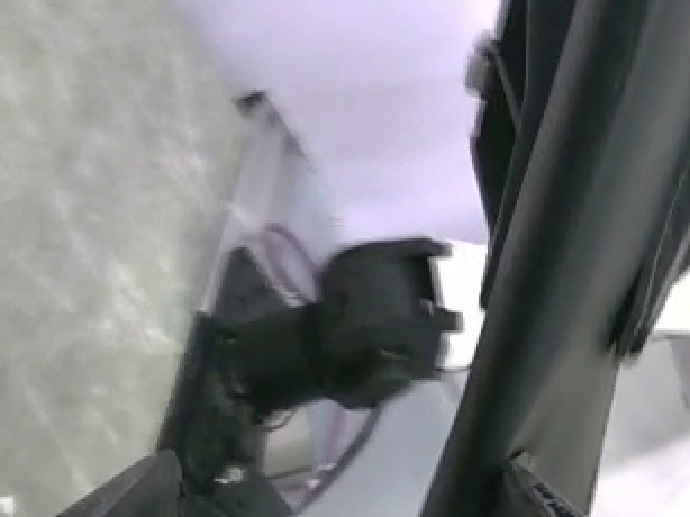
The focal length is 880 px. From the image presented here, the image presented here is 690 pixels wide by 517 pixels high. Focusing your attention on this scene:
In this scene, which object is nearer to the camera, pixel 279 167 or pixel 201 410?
pixel 201 410

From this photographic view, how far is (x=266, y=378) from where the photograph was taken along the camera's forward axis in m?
0.54

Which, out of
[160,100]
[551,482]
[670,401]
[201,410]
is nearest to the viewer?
[551,482]

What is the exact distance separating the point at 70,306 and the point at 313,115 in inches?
15.00

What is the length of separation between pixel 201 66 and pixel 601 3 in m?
0.60

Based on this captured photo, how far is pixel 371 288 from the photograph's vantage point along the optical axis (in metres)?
0.50

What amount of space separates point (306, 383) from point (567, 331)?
40.2cm

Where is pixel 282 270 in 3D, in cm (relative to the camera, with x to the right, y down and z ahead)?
(-4.8, 1.1, 69.3)

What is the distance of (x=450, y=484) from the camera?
0.14 metres

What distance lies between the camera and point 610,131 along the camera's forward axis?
0.423 ft

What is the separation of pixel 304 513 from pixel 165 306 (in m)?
0.18

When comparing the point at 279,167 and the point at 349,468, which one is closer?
the point at 349,468

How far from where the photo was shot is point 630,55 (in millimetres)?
128

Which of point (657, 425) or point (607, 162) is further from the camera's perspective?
point (657, 425)

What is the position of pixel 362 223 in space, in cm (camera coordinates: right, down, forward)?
(1.8, -3.1, 85.9)

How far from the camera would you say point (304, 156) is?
0.82 meters

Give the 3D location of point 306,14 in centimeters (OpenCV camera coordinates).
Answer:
(-3.0, -19.1, 73.2)

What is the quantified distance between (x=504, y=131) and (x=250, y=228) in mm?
466

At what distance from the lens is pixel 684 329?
1.691ft

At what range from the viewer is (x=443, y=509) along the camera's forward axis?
0.478 ft

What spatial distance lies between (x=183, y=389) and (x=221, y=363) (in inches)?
1.51

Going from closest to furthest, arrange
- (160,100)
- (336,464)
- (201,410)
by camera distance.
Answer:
(201,410), (160,100), (336,464)

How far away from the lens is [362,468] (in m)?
0.71
